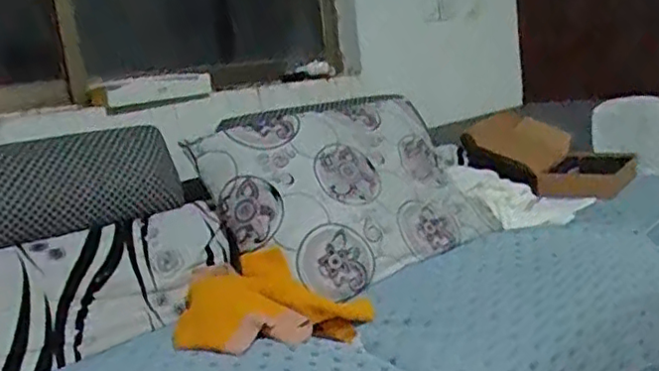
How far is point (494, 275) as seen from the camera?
1.51m

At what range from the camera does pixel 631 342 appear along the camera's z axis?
1.46 meters

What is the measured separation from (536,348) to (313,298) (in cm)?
49.8

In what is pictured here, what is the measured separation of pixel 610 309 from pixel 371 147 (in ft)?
2.34

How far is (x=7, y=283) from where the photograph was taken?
130.9cm

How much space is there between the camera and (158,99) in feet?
5.92

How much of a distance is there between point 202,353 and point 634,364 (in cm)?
96.2

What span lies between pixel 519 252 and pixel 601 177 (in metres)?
0.66

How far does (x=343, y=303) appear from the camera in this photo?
1.53 metres

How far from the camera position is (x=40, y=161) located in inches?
53.01

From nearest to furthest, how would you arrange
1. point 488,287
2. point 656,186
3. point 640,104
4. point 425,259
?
1. point 488,287
2. point 425,259
3. point 656,186
4. point 640,104

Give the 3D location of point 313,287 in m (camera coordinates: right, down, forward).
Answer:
(-0.038, 0.238, 1.529)

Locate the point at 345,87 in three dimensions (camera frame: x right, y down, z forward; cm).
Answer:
(5.6, -33.4, 223.1)

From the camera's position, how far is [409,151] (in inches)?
72.50

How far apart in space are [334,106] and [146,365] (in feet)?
2.97

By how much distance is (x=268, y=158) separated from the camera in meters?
1.65

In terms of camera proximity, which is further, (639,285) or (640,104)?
(640,104)

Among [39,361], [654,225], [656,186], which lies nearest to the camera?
[39,361]

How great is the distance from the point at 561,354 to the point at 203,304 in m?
0.75

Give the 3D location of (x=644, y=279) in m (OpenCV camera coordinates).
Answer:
(0.732, 0.218, 1.508)

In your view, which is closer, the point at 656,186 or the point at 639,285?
the point at 639,285

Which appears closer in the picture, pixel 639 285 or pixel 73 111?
pixel 639 285

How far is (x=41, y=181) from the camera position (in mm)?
1397
